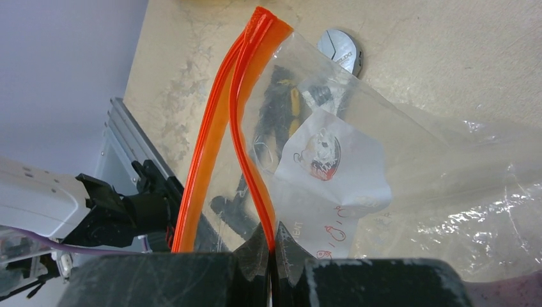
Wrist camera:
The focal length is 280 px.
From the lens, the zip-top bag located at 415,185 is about 226 mm away.
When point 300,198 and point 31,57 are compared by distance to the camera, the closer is point 300,198.
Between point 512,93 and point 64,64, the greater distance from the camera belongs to point 64,64.
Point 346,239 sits 263 mm from the camera.
